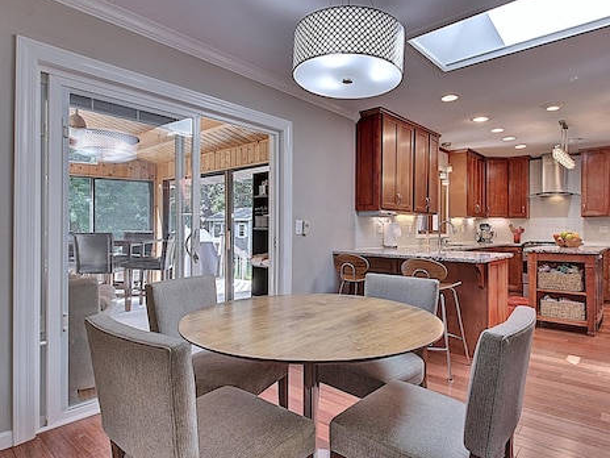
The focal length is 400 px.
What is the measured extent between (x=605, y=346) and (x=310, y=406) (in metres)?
3.51

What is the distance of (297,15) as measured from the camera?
2.33 meters

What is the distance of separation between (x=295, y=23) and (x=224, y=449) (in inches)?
89.4

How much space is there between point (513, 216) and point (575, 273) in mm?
2809

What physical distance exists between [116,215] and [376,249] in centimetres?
290

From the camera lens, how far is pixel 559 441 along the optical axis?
2.13 meters

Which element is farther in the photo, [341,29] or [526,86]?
[526,86]

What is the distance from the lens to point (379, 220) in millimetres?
4837

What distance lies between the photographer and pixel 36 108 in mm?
2101

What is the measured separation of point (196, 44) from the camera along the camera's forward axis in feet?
8.92

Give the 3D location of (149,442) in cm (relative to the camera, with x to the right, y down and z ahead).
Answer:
(-40, 55, 107)

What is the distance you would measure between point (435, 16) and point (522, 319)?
1847 mm

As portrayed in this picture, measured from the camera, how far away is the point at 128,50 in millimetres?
2447

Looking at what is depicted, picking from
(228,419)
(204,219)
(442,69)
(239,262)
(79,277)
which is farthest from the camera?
(239,262)

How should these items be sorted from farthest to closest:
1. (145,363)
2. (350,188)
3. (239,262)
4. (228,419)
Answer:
1. (239,262)
2. (350,188)
3. (228,419)
4. (145,363)

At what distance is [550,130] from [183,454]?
546 centimetres

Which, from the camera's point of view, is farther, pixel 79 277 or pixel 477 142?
pixel 477 142

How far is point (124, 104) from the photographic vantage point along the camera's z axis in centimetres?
256

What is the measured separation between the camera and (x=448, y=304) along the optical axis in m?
3.68

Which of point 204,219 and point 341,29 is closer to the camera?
point 341,29

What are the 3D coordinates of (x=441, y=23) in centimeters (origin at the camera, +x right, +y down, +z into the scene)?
(82, -124, 235)

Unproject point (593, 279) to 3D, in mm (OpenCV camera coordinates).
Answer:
(2967, 514, 4089)

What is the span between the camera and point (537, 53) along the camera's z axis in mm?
2735
